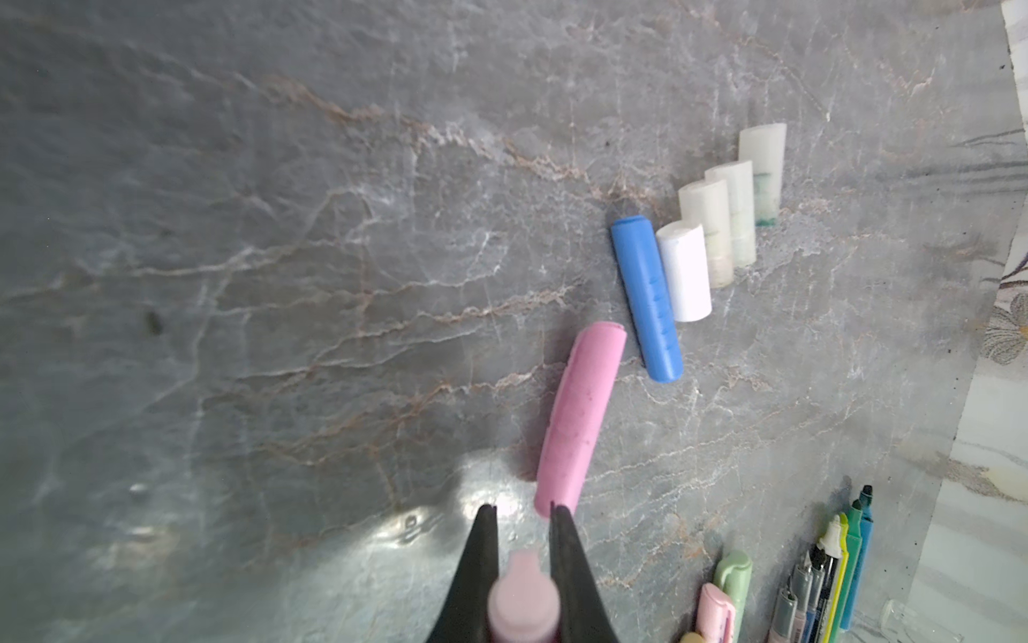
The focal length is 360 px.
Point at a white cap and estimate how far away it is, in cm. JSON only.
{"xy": [684, 272], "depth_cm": 12.4}
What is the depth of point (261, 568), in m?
0.082
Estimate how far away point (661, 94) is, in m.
0.121
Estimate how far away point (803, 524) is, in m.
0.254
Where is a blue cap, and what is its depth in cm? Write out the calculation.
Position in the image: (645, 300)
Endpoints: (628, 216), (669, 382)
Apparent size = √((669 − 628)² + (382 − 216)²) = 171 px
Real size ≈ 5.8 cm
Depth = focal length × real size ÷ apparent size = 360 × 5.8 ÷ 171 = 12.2 cm
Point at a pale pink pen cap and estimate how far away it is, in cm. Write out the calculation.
Position in the image: (522, 602)
Endpoints: (489, 595), (559, 595)
Apparent size = 559 − 489 = 70 px
Real size ≈ 1.3 cm
Depth = focal length × real size ÷ apparent size = 360 × 1.3 ÷ 70 = 6.7 cm
